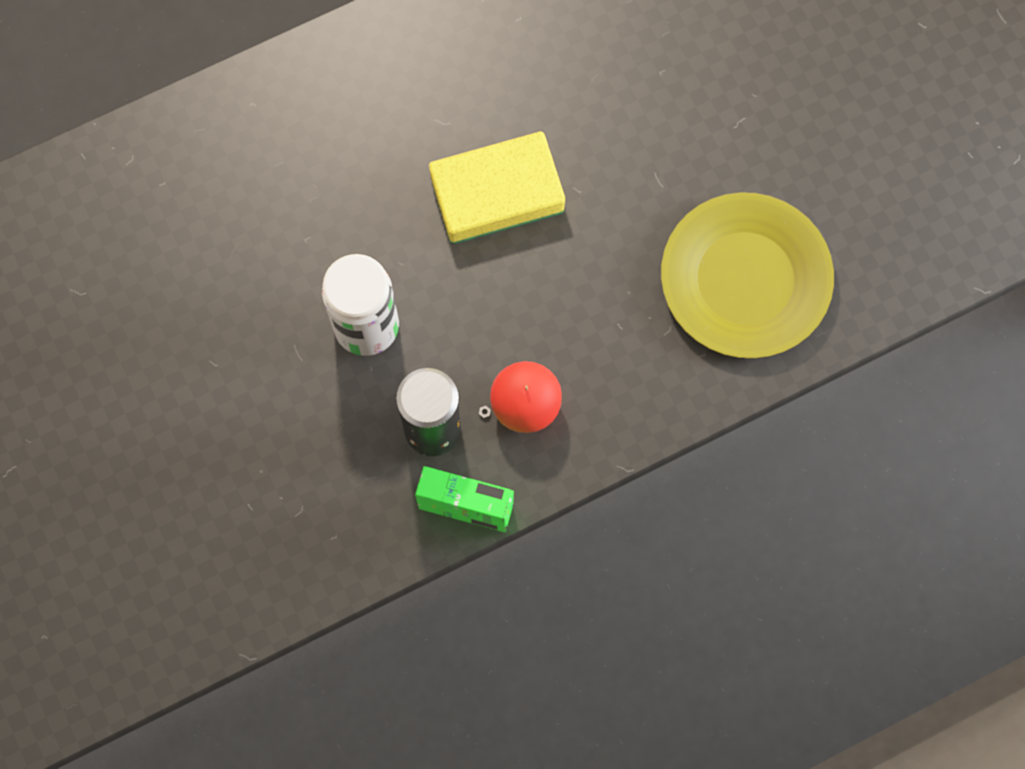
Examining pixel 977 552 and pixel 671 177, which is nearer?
pixel 671 177

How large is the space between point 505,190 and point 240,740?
1147mm

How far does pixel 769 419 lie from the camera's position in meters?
2.629

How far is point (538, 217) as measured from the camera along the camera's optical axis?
1.701 m

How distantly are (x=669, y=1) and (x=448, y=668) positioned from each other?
1134 millimetres

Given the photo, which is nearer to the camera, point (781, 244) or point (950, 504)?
point (781, 244)

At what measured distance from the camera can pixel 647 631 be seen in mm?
2552

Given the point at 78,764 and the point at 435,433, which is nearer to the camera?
the point at 435,433

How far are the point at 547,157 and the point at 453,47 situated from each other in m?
0.164

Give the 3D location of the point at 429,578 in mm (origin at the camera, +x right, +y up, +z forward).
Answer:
(-77, -179, 1627)

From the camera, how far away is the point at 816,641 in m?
2.551

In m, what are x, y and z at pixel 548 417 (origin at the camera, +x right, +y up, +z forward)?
(0.033, -0.030, 1.619)

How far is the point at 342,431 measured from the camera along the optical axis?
165.8 centimetres

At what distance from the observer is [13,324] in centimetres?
168.1

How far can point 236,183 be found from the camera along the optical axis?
5.632ft

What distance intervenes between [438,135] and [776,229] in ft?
1.124

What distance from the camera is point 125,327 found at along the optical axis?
66.17 inches
